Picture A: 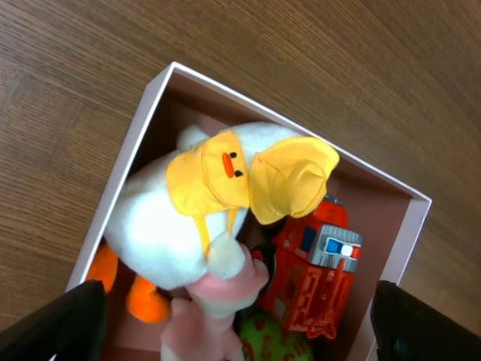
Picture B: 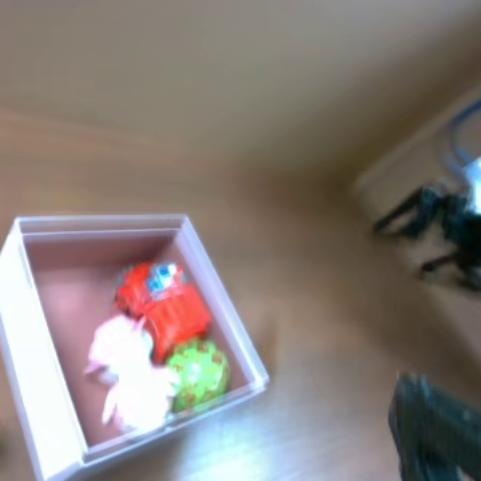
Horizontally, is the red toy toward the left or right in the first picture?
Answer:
Right
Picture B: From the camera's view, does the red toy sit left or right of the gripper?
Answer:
Left
